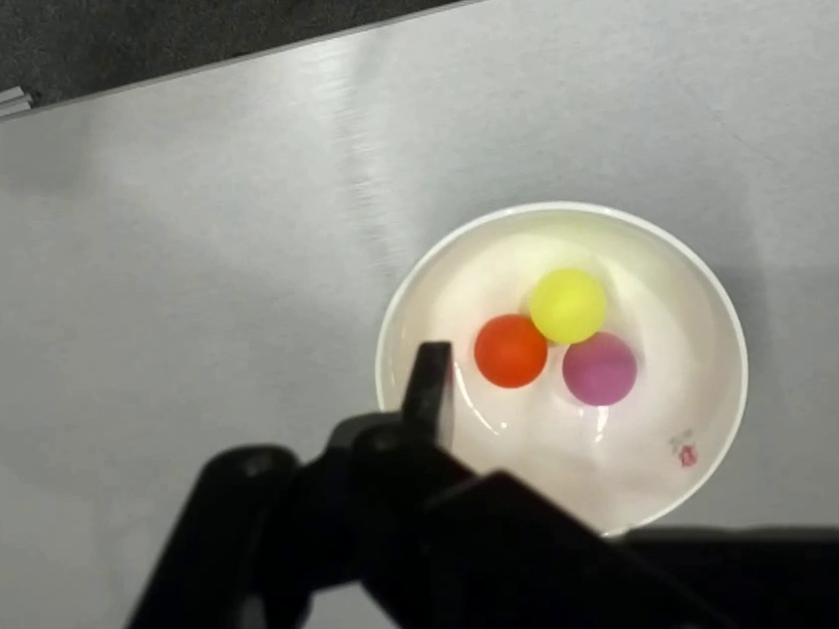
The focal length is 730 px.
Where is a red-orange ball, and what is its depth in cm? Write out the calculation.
Pixel: (509, 351)
Opposite edges: (487, 323), (532, 380)
Apparent span = √((532 - 487)² + (380 - 323)²) = 73 px
Real span ≈ 3.8 cm
Distance = focal length × real span / apparent span = 730 × 3.8 / 73 = 38.0 cm
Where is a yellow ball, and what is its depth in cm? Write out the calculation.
Pixel: (567, 306)
Opposite edges: (527, 306), (606, 306)
Apparent span = 606 - 527 = 79 px
Real span ≈ 4.0 cm
Distance = focal length × real span / apparent span = 730 × 4.0 / 79 = 37.0 cm
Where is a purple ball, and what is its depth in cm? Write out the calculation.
Pixel: (599, 369)
Opposite edges: (567, 387), (634, 355)
Apparent span = √((634 - 567)² + (387 - 355)²) = 74 px
Real span ≈ 3.8 cm
Distance = focal length × real span / apparent span = 730 × 3.8 / 74 = 37.5 cm
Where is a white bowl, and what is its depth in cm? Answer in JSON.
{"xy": [677, 319], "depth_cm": 38.1}
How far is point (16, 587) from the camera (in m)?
0.50
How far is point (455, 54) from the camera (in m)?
0.37
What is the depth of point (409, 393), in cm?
13.3
